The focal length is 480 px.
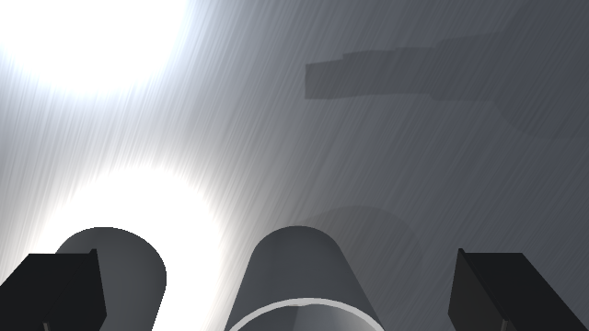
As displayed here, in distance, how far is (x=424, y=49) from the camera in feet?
0.85

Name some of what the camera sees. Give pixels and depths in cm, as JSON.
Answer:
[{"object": "cup", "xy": [298, 279], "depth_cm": 22.8}]

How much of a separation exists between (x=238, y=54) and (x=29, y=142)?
0.13 metres

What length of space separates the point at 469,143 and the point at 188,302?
201 mm

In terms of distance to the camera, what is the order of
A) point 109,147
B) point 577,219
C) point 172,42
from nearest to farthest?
point 172,42, point 109,147, point 577,219

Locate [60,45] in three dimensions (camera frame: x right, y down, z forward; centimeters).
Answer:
(-12.1, -6.2, 25.1)

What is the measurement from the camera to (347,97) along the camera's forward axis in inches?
10.51

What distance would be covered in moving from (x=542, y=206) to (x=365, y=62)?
0.14m

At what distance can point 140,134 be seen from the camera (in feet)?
0.89

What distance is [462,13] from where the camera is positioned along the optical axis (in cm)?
25.2

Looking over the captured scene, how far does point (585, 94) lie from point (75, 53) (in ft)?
0.92

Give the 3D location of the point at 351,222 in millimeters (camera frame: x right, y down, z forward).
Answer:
(35, 35, 297)

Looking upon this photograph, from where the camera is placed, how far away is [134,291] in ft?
0.84

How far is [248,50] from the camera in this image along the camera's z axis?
0.838 ft

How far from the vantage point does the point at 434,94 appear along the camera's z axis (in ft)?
0.88

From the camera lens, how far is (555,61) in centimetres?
26.4

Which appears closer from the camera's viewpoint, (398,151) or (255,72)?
(255,72)

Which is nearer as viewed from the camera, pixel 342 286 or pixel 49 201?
pixel 342 286
